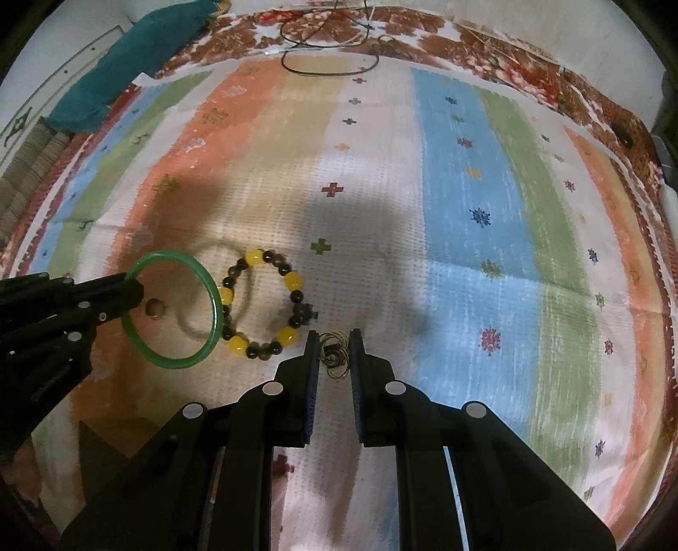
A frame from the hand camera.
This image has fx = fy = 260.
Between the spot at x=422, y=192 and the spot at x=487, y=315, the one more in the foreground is the spot at x=487, y=315.
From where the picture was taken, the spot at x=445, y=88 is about 31.6 cm away.
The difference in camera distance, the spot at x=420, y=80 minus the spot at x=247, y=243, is 11.5 cm.
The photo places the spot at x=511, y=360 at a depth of 16.6 cm.
